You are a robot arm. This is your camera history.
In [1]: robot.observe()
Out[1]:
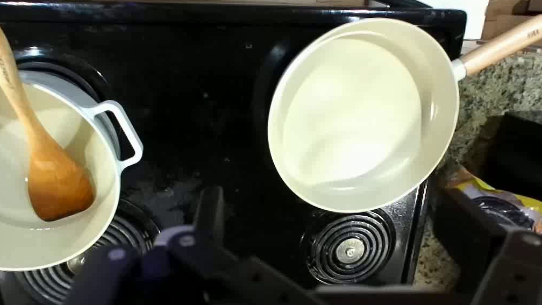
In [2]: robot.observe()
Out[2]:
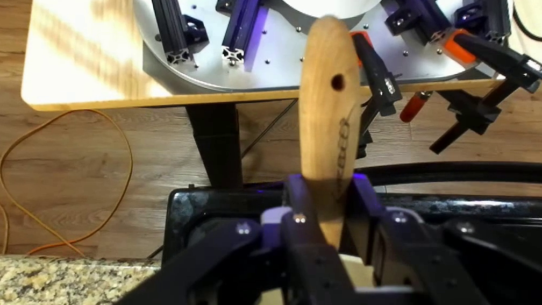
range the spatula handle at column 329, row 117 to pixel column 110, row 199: 128.3 centimeters
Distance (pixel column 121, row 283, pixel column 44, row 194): 108.0 centimeters
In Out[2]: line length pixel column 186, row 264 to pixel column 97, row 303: 34.3 centimeters
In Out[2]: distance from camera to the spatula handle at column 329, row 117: 15.4 centimeters
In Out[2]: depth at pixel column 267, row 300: 30.4 centimeters
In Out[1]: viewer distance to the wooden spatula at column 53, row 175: 50.8 centimeters
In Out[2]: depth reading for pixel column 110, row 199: 129.7 centimeters
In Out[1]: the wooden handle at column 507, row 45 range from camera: 63.2 centimeters
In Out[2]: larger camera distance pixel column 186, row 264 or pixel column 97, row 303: Pixel column 97, row 303
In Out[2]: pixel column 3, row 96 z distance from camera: 141.0 centimeters
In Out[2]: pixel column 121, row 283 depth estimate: 39.5 centimeters
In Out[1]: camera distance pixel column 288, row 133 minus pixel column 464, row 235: 46.8 centimeters
